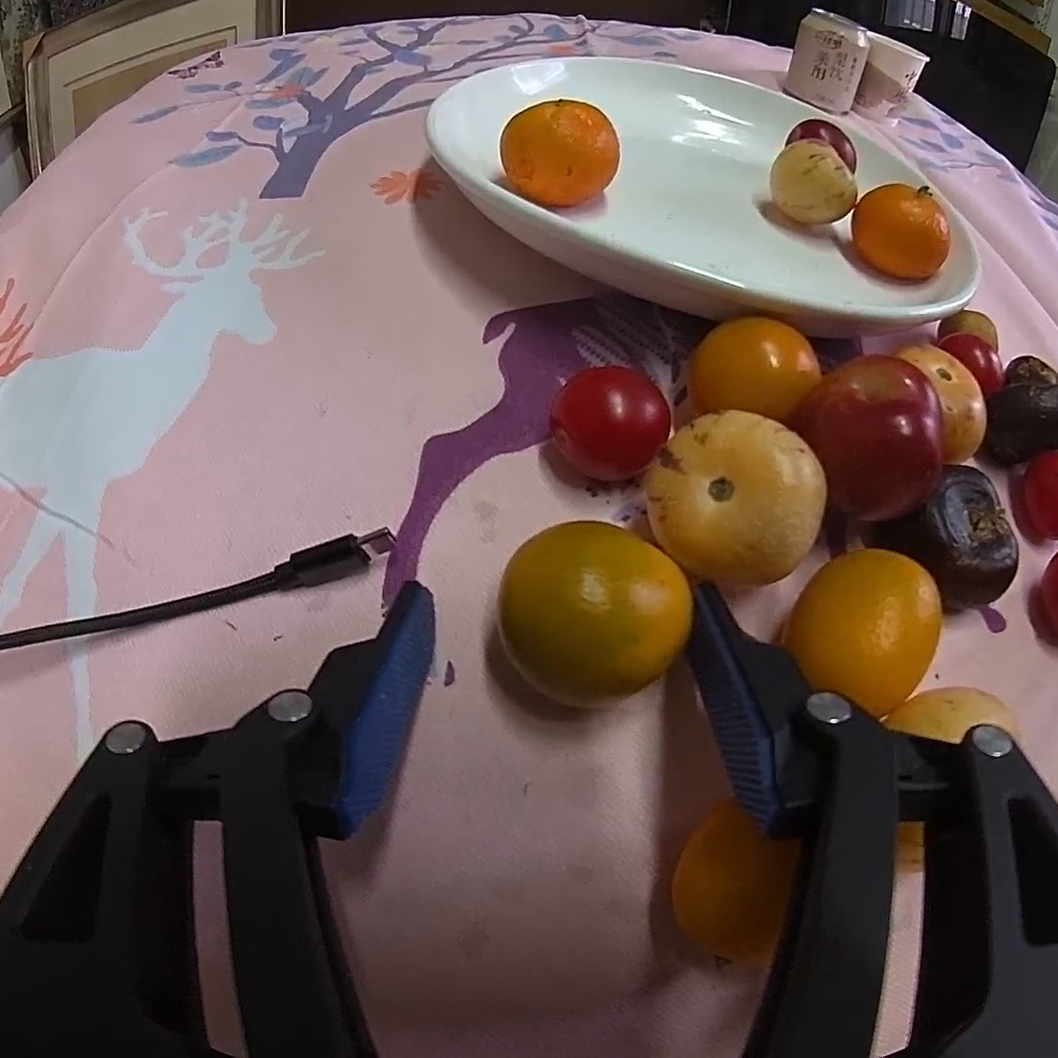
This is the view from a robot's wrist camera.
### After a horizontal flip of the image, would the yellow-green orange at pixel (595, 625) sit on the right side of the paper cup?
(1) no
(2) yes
(2) yes

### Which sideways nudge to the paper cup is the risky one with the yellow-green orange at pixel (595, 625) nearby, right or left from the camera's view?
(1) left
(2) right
(1) left

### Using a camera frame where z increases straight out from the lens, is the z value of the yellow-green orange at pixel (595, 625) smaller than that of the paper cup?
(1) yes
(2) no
(1) yes

